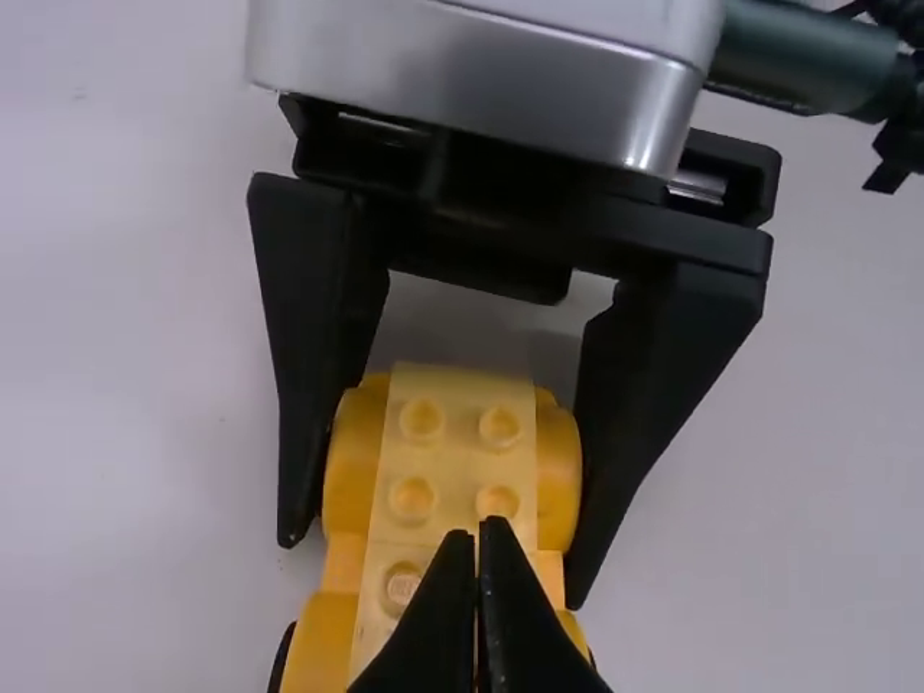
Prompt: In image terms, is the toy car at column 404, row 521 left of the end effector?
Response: Yes

